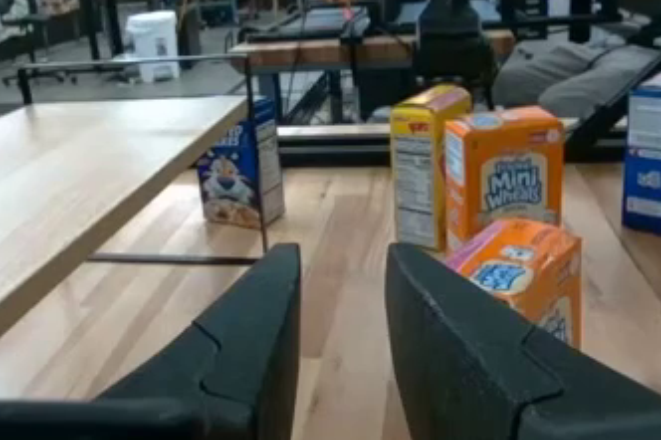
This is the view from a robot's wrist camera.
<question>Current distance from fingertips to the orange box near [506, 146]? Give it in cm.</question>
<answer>37.3</answer>
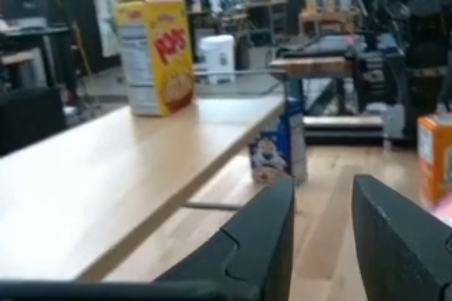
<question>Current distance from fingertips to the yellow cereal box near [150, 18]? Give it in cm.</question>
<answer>39.2</answer>
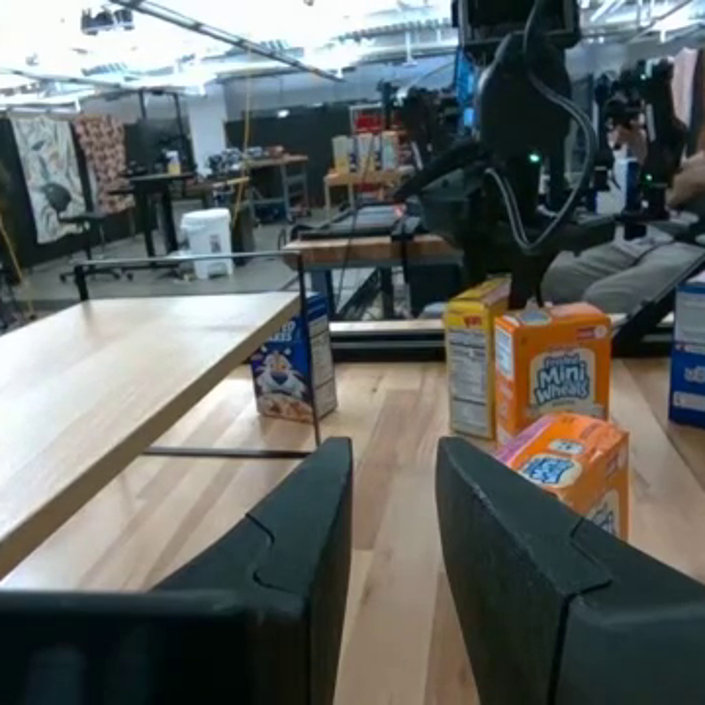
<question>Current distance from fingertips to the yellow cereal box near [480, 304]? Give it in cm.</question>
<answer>41.2</answer>
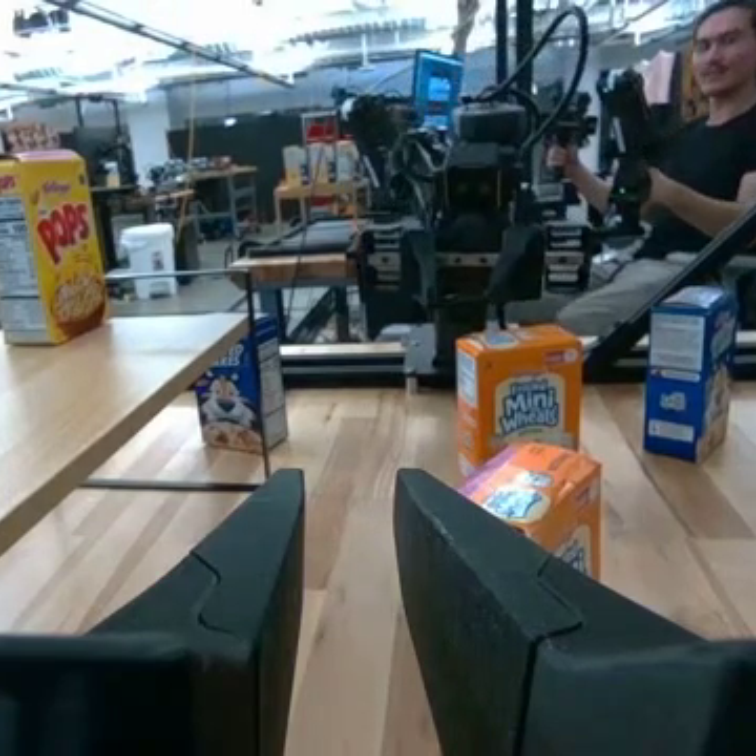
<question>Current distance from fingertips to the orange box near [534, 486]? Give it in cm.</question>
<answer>18.0</answer>
